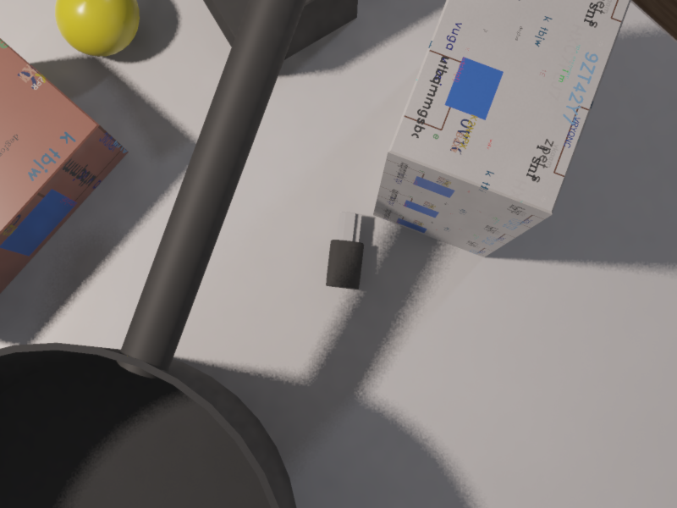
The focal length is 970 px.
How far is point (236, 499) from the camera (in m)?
0.50
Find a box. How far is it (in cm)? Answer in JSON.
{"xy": [496, 118], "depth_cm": 35.1}
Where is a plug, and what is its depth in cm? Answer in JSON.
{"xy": [345, 253], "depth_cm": 50.4}
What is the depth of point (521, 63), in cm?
35.3
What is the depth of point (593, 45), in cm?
35.3
